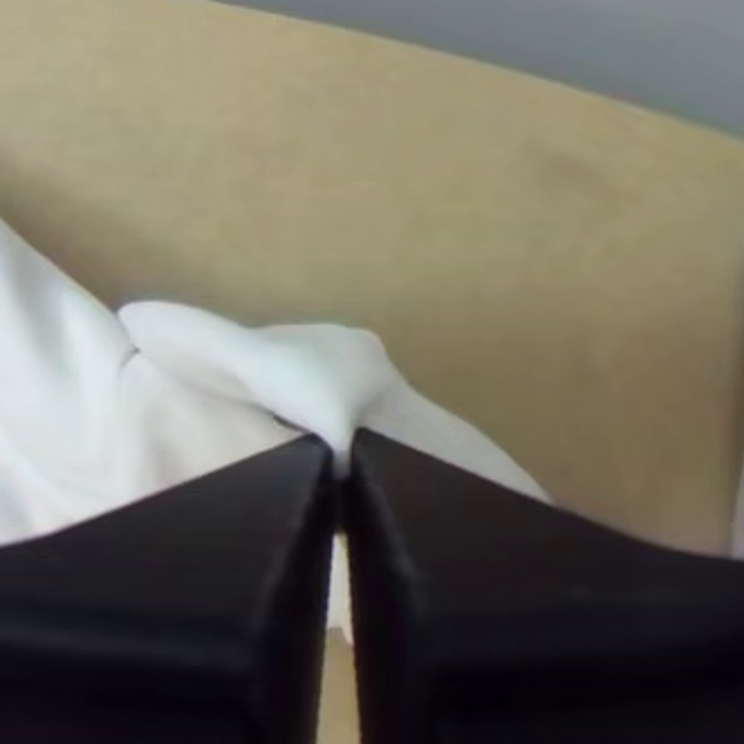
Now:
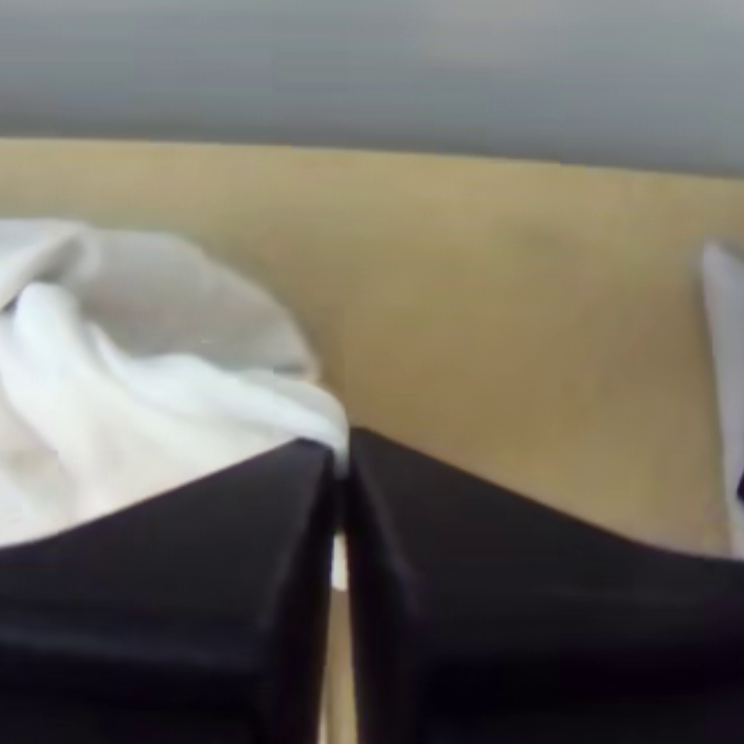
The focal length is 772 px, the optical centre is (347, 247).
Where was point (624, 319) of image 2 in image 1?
[658, 290]
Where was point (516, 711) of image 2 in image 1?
on the gripper
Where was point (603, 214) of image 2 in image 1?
[656, 166]
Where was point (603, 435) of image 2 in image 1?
[608, 421]
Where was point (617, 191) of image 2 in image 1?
[675, 145]
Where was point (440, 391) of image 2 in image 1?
[426, 328]
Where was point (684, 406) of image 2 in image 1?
[708, 407]
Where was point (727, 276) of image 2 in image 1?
out of view
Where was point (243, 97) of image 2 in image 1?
out of view
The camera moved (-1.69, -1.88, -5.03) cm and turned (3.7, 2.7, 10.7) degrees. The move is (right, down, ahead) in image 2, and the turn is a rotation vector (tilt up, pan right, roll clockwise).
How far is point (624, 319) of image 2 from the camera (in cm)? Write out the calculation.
In image 1: (658, 290)
Lens distortion: too large to triangulate
Depth: about 32.0 cm
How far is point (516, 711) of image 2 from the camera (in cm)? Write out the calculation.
In image 1: it moves with the camera, so can't triangulate
Depth: about 3.8 cm
